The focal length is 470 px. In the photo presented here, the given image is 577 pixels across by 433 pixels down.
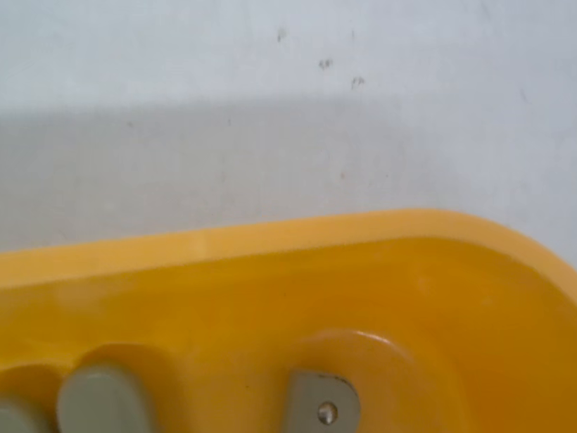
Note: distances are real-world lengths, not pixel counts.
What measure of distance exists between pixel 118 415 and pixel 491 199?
5.43 inches

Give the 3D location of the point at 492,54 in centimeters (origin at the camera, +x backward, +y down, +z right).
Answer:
(-19.0, -5.9, 8.1)

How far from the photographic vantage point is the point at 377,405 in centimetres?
14.0

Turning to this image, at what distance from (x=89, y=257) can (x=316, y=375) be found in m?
0.072

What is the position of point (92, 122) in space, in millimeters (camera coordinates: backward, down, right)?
(-158, -27, -63)

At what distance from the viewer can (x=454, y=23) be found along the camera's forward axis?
19.1 centimetres

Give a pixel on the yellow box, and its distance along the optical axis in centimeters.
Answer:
(527,274), 9.3 centimeters

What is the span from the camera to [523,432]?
116mm

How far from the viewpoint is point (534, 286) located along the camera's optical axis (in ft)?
0.311

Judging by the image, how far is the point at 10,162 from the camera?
15.0 cm

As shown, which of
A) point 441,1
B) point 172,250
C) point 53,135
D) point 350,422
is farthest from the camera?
point 441,1

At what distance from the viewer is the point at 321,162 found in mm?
165

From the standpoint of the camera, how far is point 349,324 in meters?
0.141

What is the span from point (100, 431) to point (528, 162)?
0.166m

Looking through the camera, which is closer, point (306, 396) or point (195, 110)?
point (306, 396)

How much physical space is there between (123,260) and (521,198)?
0.146m

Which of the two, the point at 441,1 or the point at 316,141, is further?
the point at 441,1

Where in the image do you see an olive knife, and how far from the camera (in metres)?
(318, 418), 0.126 metres

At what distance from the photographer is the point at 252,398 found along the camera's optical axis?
0.448 feet
